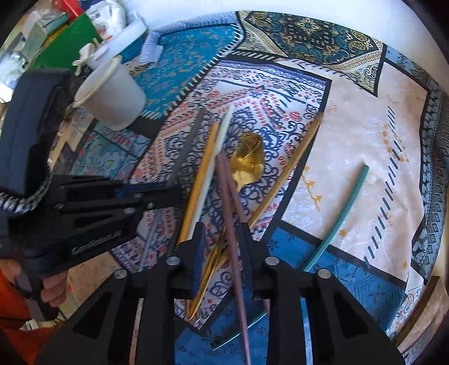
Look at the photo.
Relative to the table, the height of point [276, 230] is 0 millimetres.
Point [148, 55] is 26 millimetres above the table.
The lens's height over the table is 150 millimetres.
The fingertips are 20 millimetres off the table.
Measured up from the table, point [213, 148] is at 16 millimetres.
